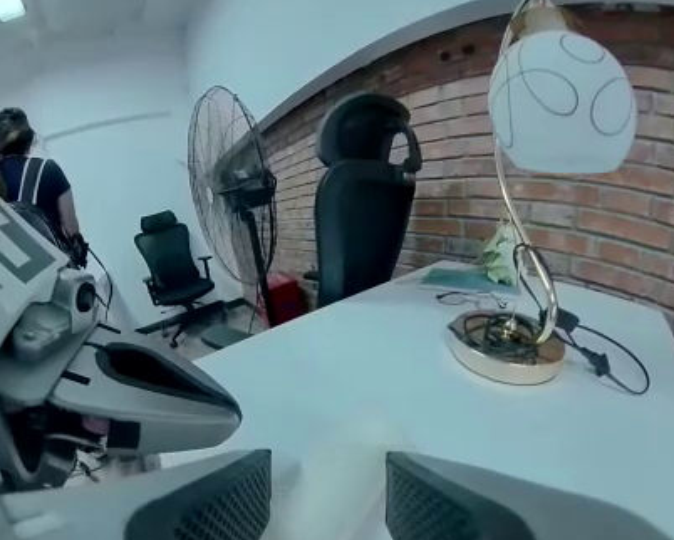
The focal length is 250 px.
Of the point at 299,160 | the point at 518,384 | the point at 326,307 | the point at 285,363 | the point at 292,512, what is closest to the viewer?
the point at 292,512

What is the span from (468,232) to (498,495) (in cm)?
79.0

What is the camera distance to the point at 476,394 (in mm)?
225

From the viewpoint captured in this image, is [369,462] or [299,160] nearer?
[369,462]

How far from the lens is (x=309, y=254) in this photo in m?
1.430

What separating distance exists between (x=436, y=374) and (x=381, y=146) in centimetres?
52.3

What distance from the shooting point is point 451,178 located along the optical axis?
0.746m

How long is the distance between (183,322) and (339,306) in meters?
2.271

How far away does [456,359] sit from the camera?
0.288 metres

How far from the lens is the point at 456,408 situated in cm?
21.1

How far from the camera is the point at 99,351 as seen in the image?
0.105 m

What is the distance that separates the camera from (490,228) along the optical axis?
2.239 feet

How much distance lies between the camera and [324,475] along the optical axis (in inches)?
6.16

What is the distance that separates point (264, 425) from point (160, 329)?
8.972 feet

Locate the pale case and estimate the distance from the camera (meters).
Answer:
[326,539], 0.107 meters

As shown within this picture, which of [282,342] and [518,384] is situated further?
[282,342]

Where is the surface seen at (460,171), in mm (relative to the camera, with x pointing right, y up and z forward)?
(359, 300, 720)

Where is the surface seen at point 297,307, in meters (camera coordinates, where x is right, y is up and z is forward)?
(-0.241, -0.225, 1.527)
